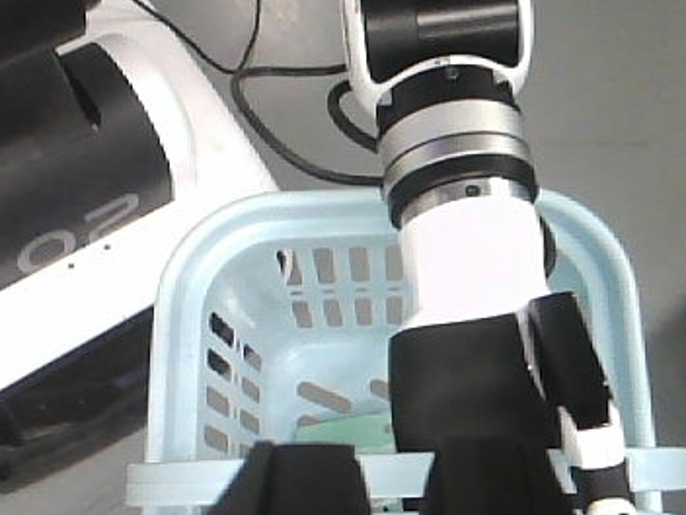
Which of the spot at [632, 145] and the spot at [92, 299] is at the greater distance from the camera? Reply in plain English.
Probably the spot at [632, 145].
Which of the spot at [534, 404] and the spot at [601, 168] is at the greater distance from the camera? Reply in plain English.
Probably the spot at [601, 168].
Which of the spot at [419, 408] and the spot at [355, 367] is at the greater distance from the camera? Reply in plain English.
Probably the spot at [355, 367].
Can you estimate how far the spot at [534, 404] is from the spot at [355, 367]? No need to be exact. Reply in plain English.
353 mm
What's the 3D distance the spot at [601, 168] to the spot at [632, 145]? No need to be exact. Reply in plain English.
Roughly 69 mm.
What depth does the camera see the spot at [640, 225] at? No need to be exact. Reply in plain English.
It's roughly 1408 mm from the lens.
